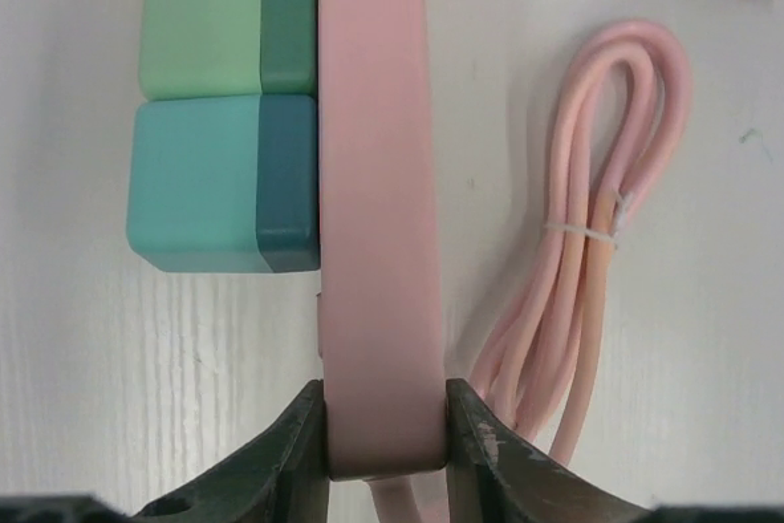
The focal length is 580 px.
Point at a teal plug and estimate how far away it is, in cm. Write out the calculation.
Position in the image: (198, 186)
Edge pixels: (131, 184), (316, 184)
Span in pixels = 316 − 131 = 185 px
True span ≈ 4.5 cm
Depth = focal length × true span / span in pixels = 580 × 4.5 / 185 = 14.1 cm
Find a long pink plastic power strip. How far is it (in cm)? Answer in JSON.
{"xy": [381, 239], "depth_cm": 13.1}
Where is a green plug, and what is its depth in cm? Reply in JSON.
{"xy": [203, 45], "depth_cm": 14.1}
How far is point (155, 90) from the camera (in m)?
0.142
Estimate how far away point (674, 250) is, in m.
0.241
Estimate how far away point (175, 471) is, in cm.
21.3
